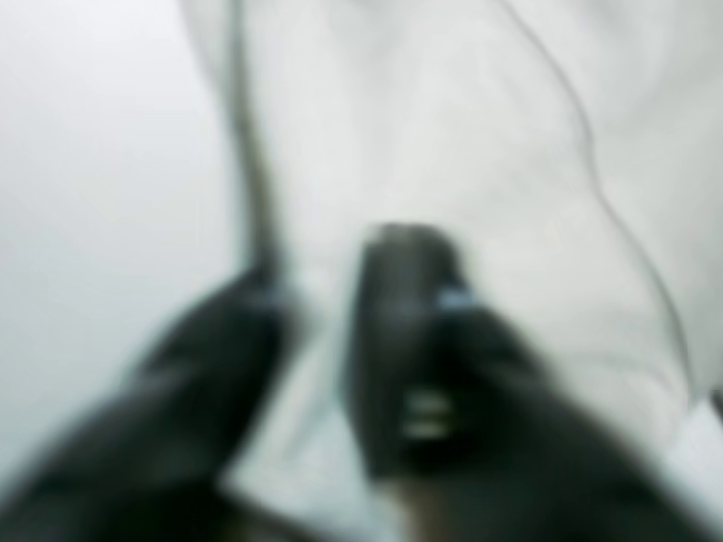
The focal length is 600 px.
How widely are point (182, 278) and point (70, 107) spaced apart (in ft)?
0.11

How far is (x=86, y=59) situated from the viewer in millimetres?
101

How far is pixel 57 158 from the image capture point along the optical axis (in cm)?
10.0

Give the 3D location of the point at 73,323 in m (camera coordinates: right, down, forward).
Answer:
(-0.049, 0.009, 0.101)

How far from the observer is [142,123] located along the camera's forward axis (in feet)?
0.34

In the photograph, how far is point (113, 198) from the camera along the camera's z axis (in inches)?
4.04

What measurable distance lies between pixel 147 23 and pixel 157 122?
1.7cm

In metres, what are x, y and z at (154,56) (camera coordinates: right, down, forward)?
(-0.036, -0.037, 0.104)

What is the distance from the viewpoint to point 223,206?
0.11 metres

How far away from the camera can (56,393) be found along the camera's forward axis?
0.10m

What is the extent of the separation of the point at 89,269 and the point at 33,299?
10 millimetres

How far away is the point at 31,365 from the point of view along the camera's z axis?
99 millimetres

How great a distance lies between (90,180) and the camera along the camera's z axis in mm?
101

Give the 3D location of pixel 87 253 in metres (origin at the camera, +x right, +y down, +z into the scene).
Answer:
(-0.047, -0.003, 0.101)

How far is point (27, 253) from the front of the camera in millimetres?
98
